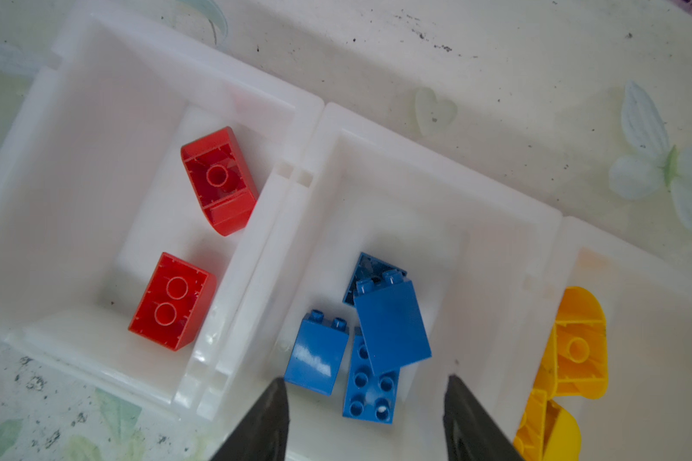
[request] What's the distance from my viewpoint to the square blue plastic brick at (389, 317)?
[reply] I'd say 149 mm.
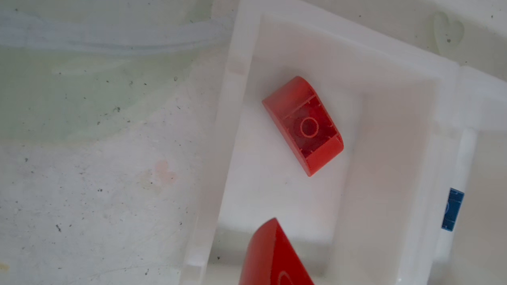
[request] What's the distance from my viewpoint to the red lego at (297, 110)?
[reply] I'd say 183 mm.
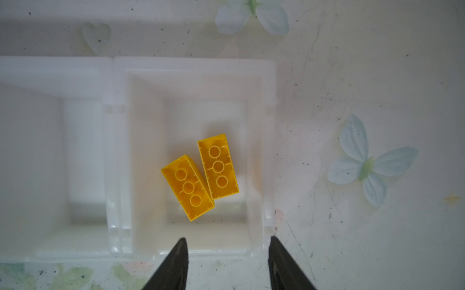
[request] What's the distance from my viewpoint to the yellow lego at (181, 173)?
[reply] I'd say 179 mm.
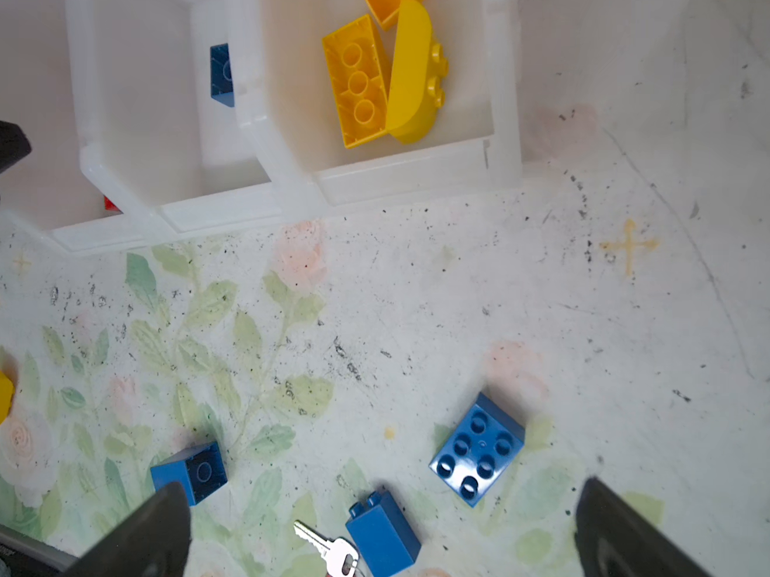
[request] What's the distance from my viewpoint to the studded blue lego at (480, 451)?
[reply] I'd say 217 mm.
